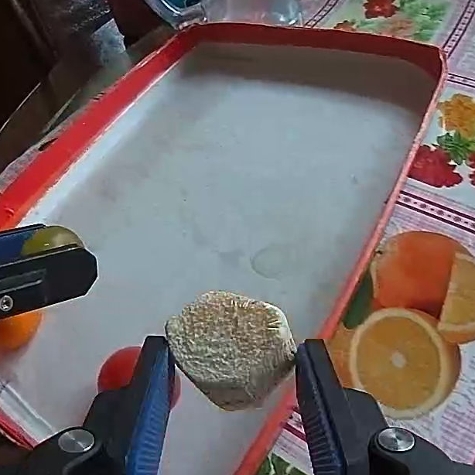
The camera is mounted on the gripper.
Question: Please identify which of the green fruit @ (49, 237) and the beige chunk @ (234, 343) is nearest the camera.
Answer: the beige chunk

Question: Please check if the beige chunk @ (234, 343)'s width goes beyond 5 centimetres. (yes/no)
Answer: no

